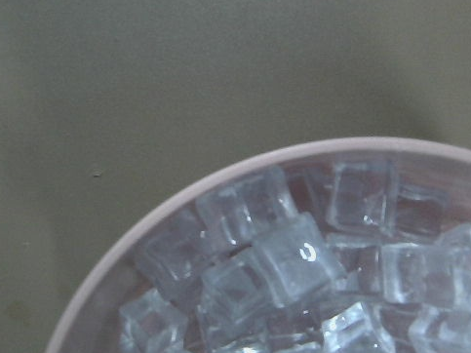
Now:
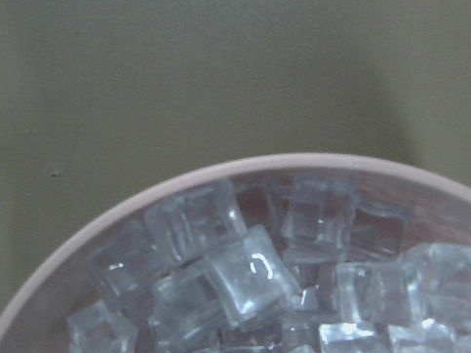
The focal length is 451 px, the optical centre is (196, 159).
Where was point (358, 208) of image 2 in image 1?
[398, 192]
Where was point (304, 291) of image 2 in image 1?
[349, 273]
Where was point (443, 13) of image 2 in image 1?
[465, 8]
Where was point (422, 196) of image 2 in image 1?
[462, 176]
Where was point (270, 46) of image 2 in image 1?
[299, 45]
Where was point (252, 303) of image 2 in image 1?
[300, 286]
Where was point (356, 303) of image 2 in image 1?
[399, 285]
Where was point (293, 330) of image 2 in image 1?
[338, 312]
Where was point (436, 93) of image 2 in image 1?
[462, 84]
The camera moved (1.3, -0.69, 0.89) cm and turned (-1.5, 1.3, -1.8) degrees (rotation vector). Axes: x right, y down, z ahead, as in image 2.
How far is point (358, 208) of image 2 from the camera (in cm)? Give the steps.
Match in image 1: (398, 192)
Lens distortion: small
Corrected for the turn = (398, 192) rotated by (1.5, -1.3, 1.8) degrees = (385, 186)
Shift in x = 385 - 358 = 27 px
Pixels from centre = 385 - 196 = 189 px
Depth = (focal length * move right - pixels from centre * move ahead) / shift = (451 * 1.3 - 189 * 0.89) / 27 = (586.3 - 168.21) / 27 = 418.09 / 27 = 15.5 cm
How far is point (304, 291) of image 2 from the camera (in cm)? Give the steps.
Match in image 1: (349, 273)
Lens distortion: small
Corrected for the turn = (349, 273) rotated by (1.5, -1.3, 1.8) degrees = (333, 264)
Shift in x = 333 - 304 = 29 px
Pixels from centre = 333 - 196 = 137 px
Depth = (focal length * move right - pixels from centre * move ahead) / shift = (451 * 1.3 - 137 * 0.89) / 29 = (586.3 - 121.93) / 29 = 464.37 / 29 = 16.0 cm
